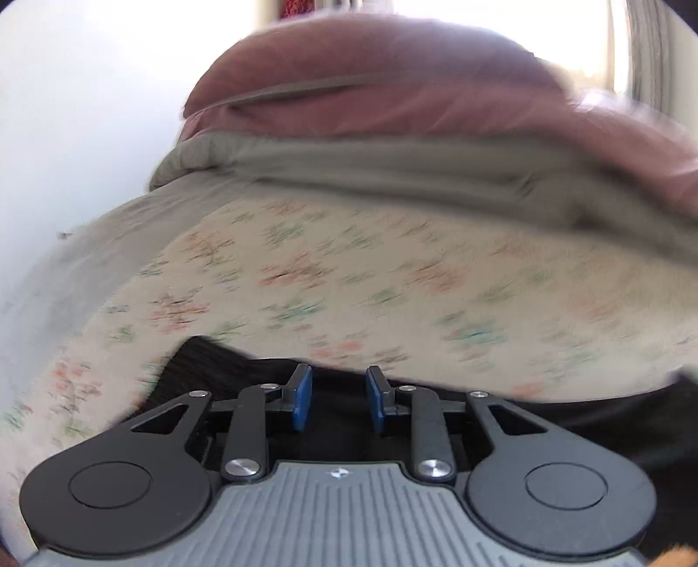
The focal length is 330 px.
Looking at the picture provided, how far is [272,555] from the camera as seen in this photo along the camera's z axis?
37 mm

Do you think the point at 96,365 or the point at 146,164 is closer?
the point at 96,365

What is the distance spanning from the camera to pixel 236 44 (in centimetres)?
43.4

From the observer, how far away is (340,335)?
21.2cm

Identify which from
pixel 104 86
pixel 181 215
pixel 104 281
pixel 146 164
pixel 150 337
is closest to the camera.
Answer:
pixel 150 337

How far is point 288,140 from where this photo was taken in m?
0.459

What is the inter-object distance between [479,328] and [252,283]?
0.180 meters

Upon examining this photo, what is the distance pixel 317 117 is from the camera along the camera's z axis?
17.00 inches

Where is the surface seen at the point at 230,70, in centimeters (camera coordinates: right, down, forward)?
(-18.2, -37.7, 41.9)

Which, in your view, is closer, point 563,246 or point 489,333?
point 489,333

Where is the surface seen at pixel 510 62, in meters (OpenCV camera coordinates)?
(0.239, -0.329, 0.317)

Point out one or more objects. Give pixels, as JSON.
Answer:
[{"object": "pants", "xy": [209, 371]}, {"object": "white wall", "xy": [65, 109]}]

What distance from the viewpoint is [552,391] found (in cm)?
16.3

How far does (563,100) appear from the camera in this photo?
0.970 ft

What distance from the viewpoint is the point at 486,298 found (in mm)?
234

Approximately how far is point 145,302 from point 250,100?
0.397 meters

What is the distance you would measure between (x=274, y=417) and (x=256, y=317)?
0.143 metres

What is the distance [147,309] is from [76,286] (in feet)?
0.406
